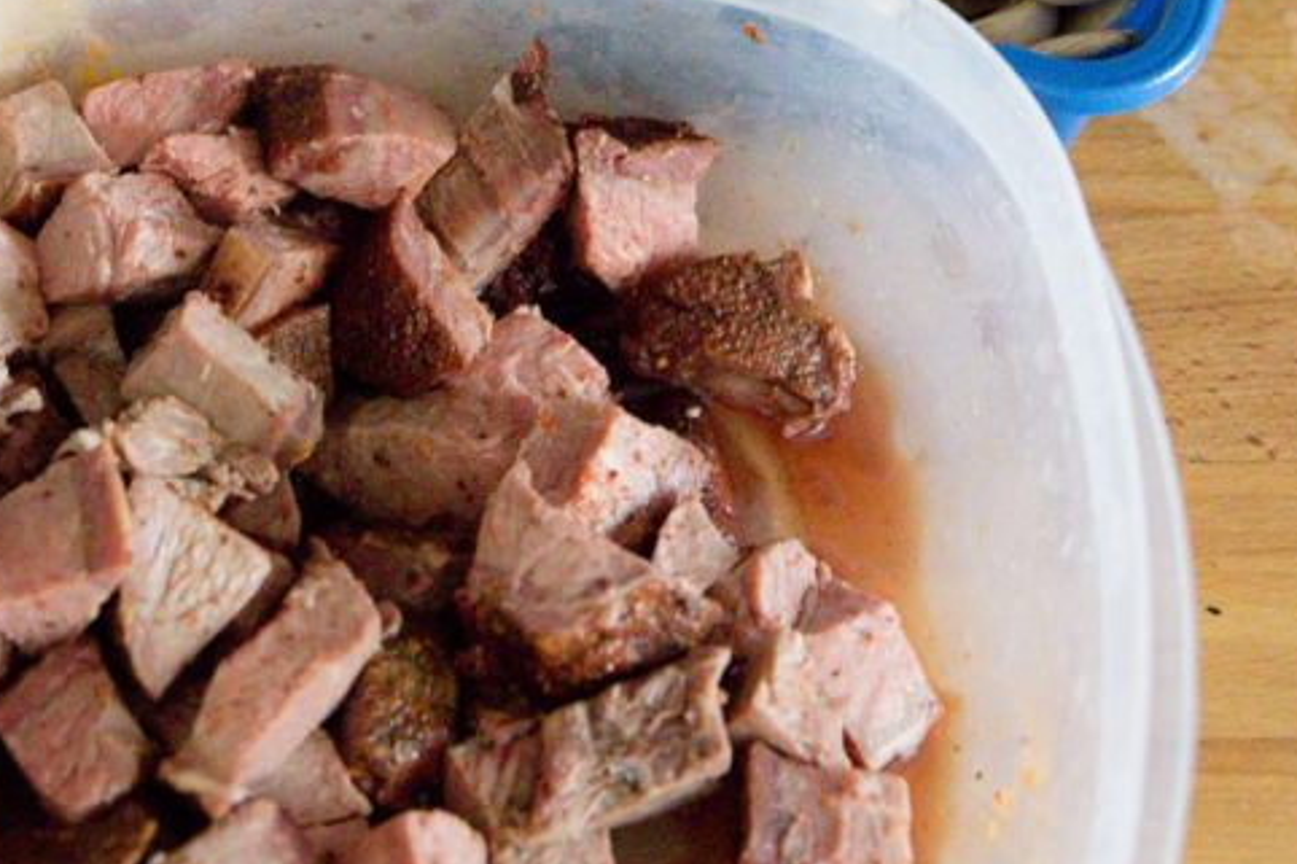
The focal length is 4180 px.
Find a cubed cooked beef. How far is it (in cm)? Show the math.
Location: (744, 340)
Endpoints: (628, 297), (854, 380)
Size in pixels = √((854 − 628)² + (380 − 297)²) = 241 px
Physical size ≈ 4.2 cm
Distance = focal length × physical size ÷ size in pixels = 4180 × 4.2 ÷ 241 = 72.8 cm
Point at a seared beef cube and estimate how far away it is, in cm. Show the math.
Location: (571, 593)
Endpoints: (480, 536), (676, 655)
Size in pixels = √((676 − 480)² + (655 − 536)²) = 229 px
Physical size ≈ 3.8 cm
Distance = focal length × physical size ÷ size in pixels = 4180 × 3.8 ÷ 229 = 69.4 cm
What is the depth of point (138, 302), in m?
0.744
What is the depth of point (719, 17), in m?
0.743
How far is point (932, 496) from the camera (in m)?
0.726
